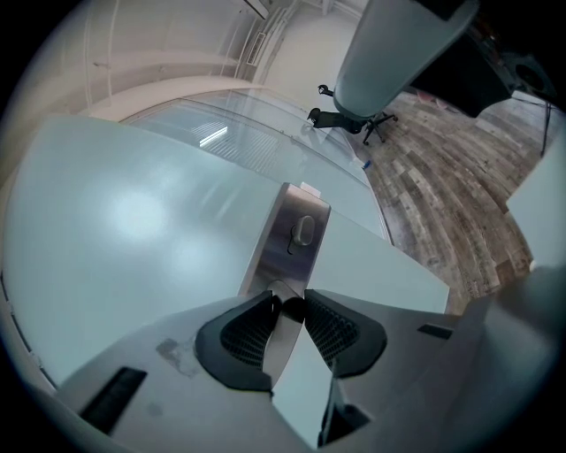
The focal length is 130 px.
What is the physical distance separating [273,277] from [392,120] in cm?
245.5

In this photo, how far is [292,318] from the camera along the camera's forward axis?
99mm

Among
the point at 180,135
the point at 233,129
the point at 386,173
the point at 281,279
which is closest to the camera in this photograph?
the point at 281,279

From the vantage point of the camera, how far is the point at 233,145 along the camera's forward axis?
760mm

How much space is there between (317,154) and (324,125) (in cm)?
101.7

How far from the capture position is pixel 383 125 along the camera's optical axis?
1467mm

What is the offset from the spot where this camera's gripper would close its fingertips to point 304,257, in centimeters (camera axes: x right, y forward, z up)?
(1.1, 2.7, 2.0)

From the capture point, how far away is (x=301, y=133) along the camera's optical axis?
1.42 meters

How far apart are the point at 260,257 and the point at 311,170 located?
102.4 centimetres

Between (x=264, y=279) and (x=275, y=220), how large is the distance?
0.06 metres

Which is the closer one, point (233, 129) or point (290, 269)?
point (290, 269)

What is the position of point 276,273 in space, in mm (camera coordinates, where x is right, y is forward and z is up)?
(-10, 128, -48)

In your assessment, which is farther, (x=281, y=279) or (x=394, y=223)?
(x=394, y=223)

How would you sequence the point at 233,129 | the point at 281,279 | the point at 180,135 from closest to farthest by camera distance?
the point at 281,279 < the point at 180,135 < the point at 233,129

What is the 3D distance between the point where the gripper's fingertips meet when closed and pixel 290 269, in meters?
0.02

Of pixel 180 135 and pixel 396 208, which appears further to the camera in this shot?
pixel 396 208

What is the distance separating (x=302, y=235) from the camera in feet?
0.44

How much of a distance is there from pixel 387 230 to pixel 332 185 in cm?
65.3

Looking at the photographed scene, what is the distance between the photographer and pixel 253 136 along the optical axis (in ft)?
3.02

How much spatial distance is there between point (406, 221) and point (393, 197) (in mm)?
312

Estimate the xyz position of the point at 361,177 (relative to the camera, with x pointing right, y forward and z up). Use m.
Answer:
(0.936, 1.493, 0.596)

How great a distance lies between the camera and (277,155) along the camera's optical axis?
2.988 feet

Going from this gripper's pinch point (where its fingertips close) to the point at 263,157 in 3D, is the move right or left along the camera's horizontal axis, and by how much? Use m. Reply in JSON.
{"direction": "left", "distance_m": 0.155}

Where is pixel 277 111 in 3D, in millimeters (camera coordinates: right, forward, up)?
(-129, 1607, 1668)

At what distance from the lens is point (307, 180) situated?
2.945ft

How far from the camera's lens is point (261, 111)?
4.359 ft
